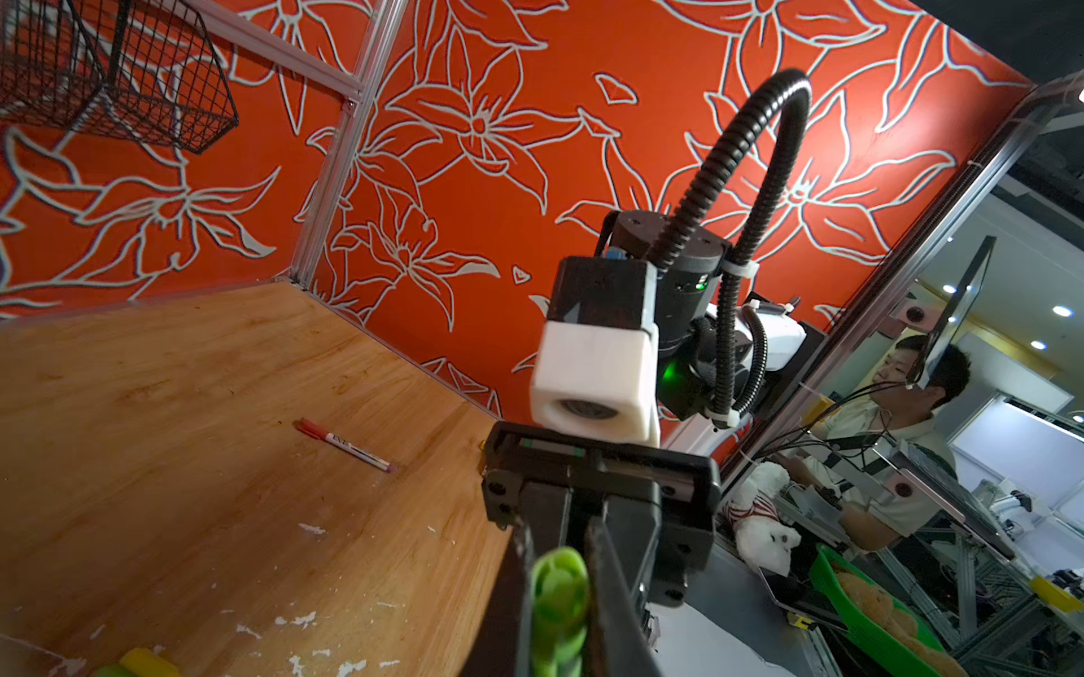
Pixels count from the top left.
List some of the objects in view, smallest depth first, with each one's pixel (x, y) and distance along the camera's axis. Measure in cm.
1. white plush toy: [761, 540]; 81.4 cm
2. green plastic basket: [890, 653]; 97.3 cm
3. brown plush toy: [875, 603]; 103.5 cm

